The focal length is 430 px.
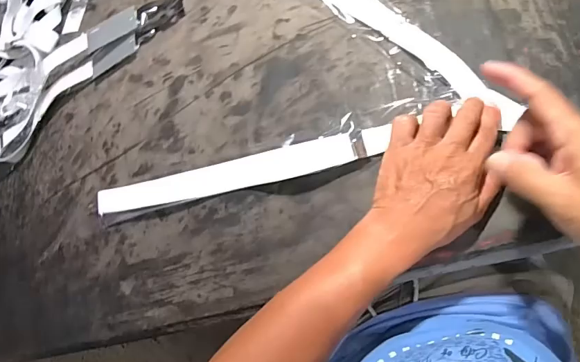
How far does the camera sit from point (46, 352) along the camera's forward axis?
512 mm

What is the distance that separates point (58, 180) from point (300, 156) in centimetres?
35.5

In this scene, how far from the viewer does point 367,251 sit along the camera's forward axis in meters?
0.328

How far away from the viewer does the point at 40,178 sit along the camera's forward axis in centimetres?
54.2

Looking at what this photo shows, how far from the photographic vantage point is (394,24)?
16.03 inches

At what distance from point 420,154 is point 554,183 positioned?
0.124 meters

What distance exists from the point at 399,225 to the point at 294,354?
13.1 cm

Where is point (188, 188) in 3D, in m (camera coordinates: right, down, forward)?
(-0.108, 0.005, 0.440)

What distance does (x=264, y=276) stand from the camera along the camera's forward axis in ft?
1.358

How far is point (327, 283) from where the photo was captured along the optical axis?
12.70 inches

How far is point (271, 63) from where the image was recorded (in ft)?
1.461

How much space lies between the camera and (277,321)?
0.313 meters

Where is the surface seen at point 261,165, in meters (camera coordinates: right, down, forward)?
(-0.029, -0.015, 0.421)

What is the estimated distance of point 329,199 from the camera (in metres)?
0.409

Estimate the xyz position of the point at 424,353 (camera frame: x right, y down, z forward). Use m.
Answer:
(0.107, 0.141, 0.315)
